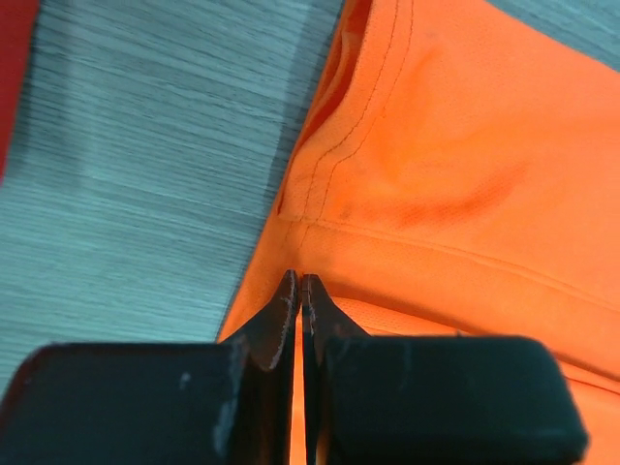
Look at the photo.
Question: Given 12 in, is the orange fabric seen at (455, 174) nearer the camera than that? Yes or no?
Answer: yes

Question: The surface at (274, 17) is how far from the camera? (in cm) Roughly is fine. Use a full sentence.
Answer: Seen from the camera, the surface at (274, 17) lies at a depth of 13 cm.

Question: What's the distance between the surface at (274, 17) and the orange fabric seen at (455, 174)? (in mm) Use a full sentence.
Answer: The direct distance between the surface at (274, 17) and the orange fabric seen at (455, 174) works out to 92 mm.

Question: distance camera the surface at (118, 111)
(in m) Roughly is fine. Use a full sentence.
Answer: The range from the camera to the surface at (118, 111) is 0.13 m.

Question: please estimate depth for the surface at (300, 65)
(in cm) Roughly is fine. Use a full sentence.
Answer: From the viewpoint of this photo, the surface at (300, 65) is 13 cm away.

